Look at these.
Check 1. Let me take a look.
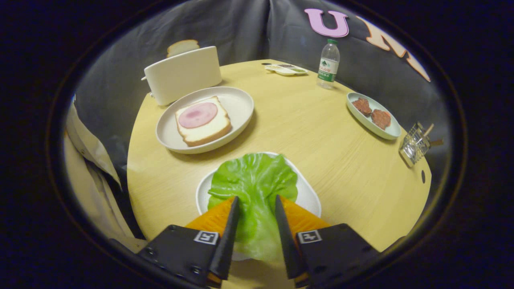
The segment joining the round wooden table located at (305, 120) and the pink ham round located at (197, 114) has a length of 214mm.
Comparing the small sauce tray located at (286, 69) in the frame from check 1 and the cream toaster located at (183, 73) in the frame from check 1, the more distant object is the small sauce tray.
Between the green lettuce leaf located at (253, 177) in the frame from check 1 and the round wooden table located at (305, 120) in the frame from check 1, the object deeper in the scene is the round wooden table.
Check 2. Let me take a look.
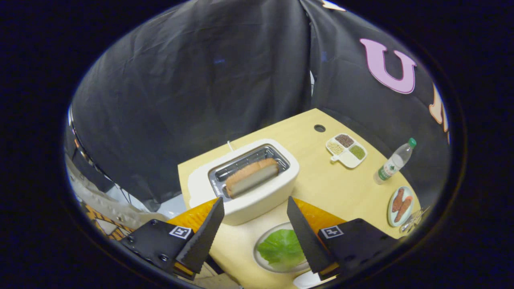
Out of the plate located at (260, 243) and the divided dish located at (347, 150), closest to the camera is the plate.
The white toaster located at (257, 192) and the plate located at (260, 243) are 182mm apart.
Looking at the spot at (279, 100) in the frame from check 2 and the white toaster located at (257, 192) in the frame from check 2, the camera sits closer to the white toaster located at (257, 192) in the frame from check 2.
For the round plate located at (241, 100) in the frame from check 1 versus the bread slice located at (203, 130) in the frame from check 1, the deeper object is the round plate.
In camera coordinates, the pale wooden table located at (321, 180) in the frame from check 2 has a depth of 369mm.
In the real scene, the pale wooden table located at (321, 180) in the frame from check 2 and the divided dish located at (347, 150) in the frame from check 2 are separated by 182mm, point to point.
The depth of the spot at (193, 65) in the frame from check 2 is 404mm.
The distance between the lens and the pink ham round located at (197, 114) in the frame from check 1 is 225mm.
